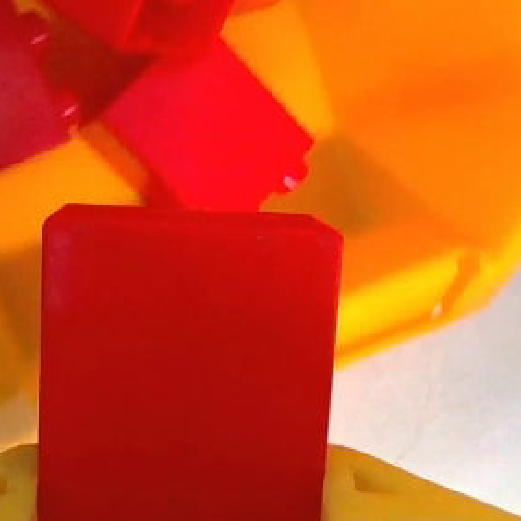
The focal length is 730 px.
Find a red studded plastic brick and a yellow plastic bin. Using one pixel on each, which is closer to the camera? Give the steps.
Red studded plastic brick: at (187, 390), depth: about 7.5 cm
Yellow plastic bin: at (501, 56), depth: about 13.6 cm
Compare the depths: 7.5 < 13.6
Answer: red studded plastic brick
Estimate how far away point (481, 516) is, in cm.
7.2
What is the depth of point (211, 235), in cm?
7.3
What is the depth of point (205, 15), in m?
0.14
